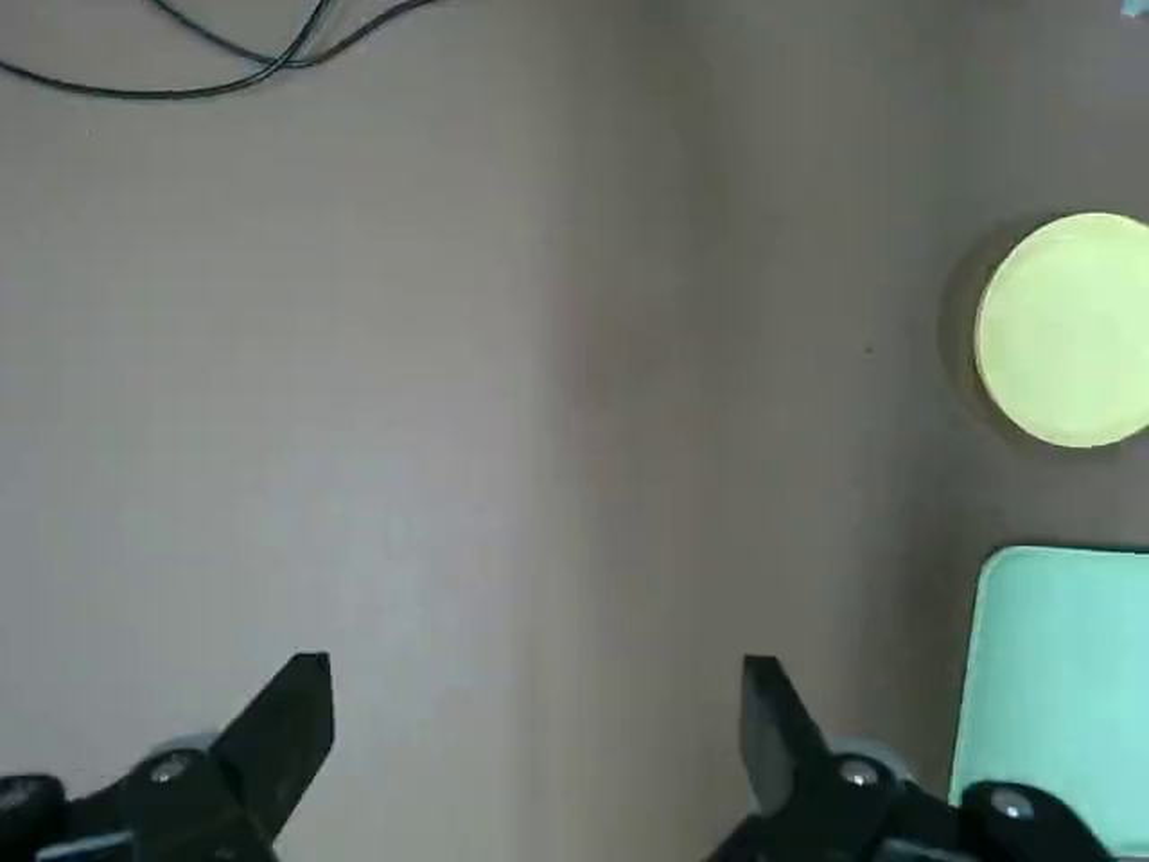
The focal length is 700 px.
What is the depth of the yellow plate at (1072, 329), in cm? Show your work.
True span ≈ 18.1 cm
Edge pixels: (1061, 219), (1061, 446)
Apparent span = 446 - 219 = 227 px
Distance = focal length * true span / apparent span = 700 * 18.1 / 227 = 55.8 cm
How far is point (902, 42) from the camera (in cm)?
54.1
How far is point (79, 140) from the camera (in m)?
0.507
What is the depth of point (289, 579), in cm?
54.3
